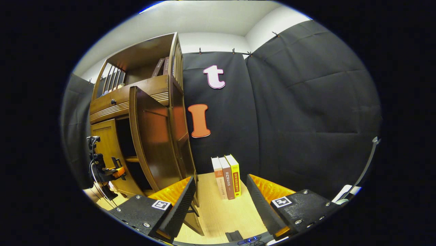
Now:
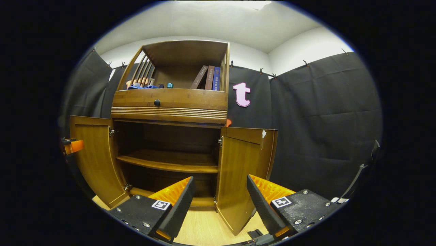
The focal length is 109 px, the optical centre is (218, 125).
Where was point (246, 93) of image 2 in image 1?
[219, 74]
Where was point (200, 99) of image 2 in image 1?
[144, 87]
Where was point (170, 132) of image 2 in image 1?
hidden
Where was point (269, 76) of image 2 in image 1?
[245, 55]
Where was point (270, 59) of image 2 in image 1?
[247, 40]
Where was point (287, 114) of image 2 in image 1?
[269, 89]
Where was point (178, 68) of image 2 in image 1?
[144, 67]
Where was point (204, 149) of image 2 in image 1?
hidden
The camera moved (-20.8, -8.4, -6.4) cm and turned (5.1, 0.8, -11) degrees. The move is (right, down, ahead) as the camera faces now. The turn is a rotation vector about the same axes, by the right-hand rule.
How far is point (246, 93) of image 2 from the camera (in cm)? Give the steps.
In image 1: (219, 74)
Lens distortion: too large to triangulate
Depth ≈ 112.1 cm
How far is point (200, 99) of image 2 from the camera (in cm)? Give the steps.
In image 1: (144, 87)
Lens distortion: too large to triangulate
Depth ≈ 43.5 cm
